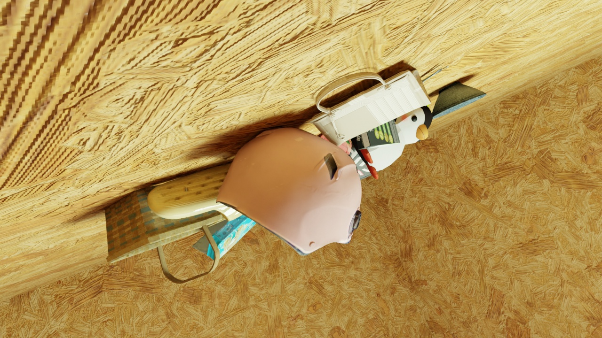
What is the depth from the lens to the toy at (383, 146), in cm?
98.4
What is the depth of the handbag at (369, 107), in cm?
65.2
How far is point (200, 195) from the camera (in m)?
0.77
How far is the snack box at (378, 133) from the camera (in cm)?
83.9
